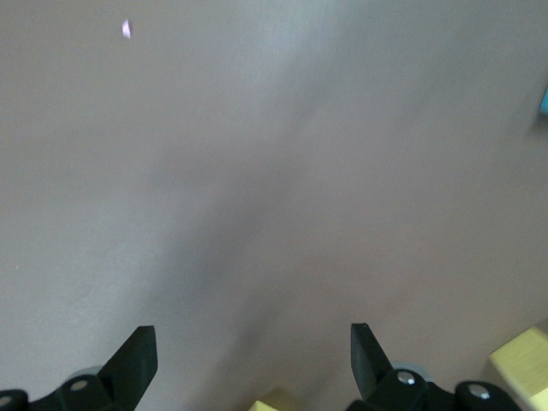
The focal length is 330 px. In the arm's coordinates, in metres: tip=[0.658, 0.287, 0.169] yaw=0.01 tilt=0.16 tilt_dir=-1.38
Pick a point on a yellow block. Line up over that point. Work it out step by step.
Yellow block: at (520, 360)
Where the gripper would land: (257, 219)
Error right in the image: about 0.290 m
Error up in the image: about -0.170 m
Image right, in the arm's axes = (cos(yaw), sin(yaw)) = (cos(0.01), sin(0.01)) = (1.000, 0.010)
Image up, in the arm's axes = (-sin(yaw), cos(yaw)) = (-0.010, 1.000)
Move = error right * image right + error up * image up = 0.290 * (1.000, 0.010) + (-0.170) * (-0.010, 1.000) = (0.292, -0.167) m
New position = tip + move = (0.658, 0.287) + (0.292, -0.167) = (0.950, 0.120) m
Distance to move = sqrt(0.292^2 + (-0.167)^2) = 0.336 m
Lined up before moving (within 0.02 m)? 0.336 >= 0.02, so no
